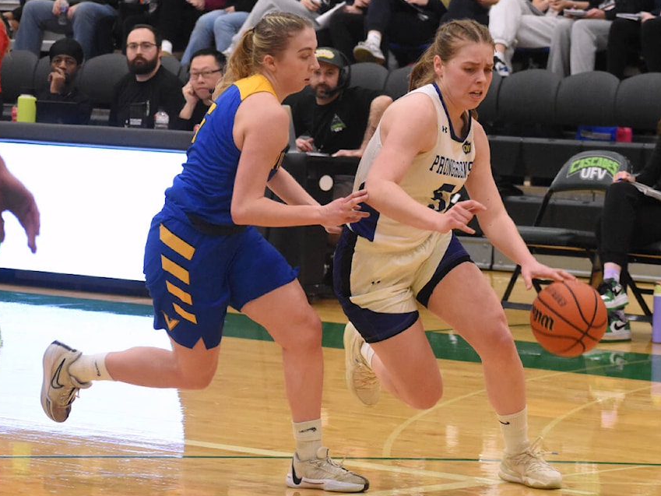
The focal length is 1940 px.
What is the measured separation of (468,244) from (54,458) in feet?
34.7

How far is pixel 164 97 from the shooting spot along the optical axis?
15.6 meters

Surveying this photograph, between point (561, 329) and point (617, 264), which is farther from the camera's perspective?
point (617, 264)

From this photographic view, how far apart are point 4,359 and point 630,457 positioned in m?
4.08

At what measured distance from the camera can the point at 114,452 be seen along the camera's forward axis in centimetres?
722

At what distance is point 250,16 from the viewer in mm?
19163

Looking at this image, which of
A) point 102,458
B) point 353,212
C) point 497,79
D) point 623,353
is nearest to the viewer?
point 353,212

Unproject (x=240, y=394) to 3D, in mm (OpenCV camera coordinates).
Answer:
(-425, 688, 9133)

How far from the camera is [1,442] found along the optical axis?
7363 mm

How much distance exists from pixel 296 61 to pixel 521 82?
424 inches

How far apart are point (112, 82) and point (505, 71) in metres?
4.12

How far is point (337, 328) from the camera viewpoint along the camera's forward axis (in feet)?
41.6

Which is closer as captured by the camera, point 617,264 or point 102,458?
point 102,458

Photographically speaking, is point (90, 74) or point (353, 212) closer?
point (353, 212)

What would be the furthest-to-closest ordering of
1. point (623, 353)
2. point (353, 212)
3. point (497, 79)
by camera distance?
point (497, 79) → point (623, 353) → point (353, 212)

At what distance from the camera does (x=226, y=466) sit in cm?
694

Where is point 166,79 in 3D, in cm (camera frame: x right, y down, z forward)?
(-133, -137, 1577)

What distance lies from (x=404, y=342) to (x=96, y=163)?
24.0 ft

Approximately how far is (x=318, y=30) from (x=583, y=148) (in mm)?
4123

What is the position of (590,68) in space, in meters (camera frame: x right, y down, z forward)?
(2.37, -1.64, 17.68)

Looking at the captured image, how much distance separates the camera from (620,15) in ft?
56.0

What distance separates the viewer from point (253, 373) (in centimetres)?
1008

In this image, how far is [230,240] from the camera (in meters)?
6.54
